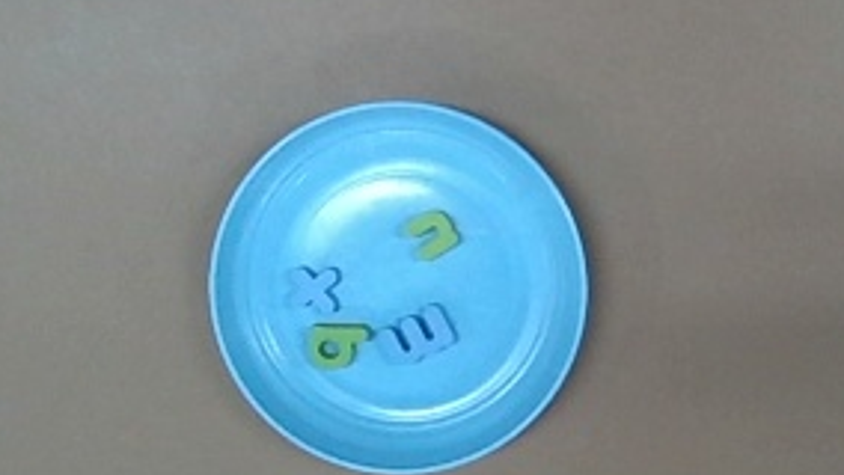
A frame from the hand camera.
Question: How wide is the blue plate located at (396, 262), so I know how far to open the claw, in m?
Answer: 0.200 metres

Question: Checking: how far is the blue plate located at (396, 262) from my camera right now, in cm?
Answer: 62.8 centimetres

